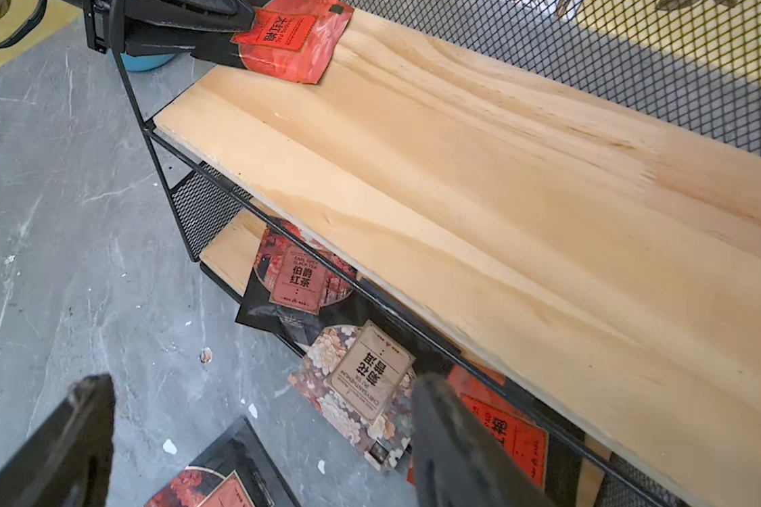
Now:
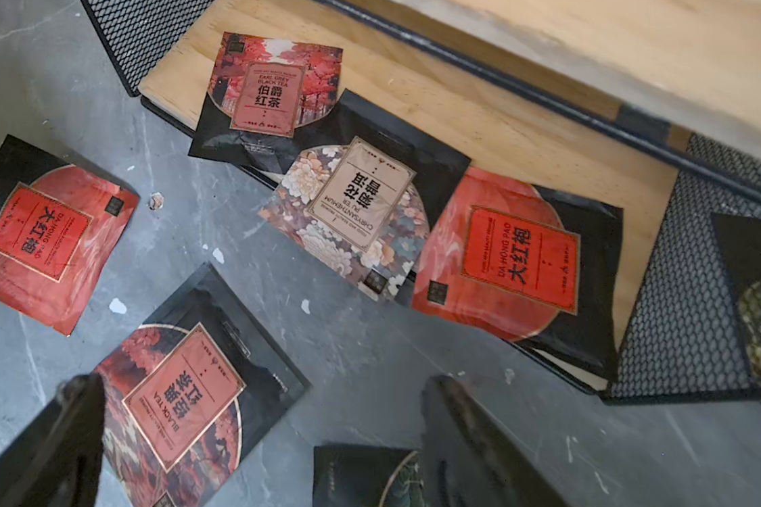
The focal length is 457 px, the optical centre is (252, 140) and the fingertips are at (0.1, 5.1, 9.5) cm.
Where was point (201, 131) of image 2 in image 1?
[246, 300]
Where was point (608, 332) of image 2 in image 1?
out of view
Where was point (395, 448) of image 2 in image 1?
out of view
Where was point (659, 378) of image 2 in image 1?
out of view
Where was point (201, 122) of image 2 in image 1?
[247, 293]
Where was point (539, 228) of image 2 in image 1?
[515, 420]
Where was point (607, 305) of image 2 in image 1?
[571, 499]
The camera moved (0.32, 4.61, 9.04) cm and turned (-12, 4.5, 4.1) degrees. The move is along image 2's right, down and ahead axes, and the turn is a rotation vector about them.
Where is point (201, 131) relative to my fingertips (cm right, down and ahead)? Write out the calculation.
In image 1: (246, 300)
Lens distortion: small, but non-square pixels can throw off triangulation
Depth by eye ≈ 27.6 cm
Right of the camera = (x − centre x) × depth ÷ focal length = (201 − 252) × 27.6 ÷ 457 = -3.1 cm
Down from the camera = (y − centre y) × depth ÷ focal length = (131 − 140) × 27.6 ÷ 457 = -0.5 cm
From the fingertips = (right, down, depth) − fingertips = (-3.1, -0.5, 27.6) − (0.1, 5.1, 9.5) = (-3.2, -5.6, 18.1) cm
Between the fingers? no
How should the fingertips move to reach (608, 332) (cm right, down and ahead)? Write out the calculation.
In image 1: out of view, so can't triangulate
Depth by eye ≈ 20.3 cm
Right of the camera ≈ 15.8 cm
Down from the camera ≈ 8.0 cm
From the fingertips = (right, down, depth) − fingertips = (15.8, 8.0, 20.3) − (0.1, 5.1, 9.5) = (15.7, 2.9, 10.8) cm
Between the fingers? no
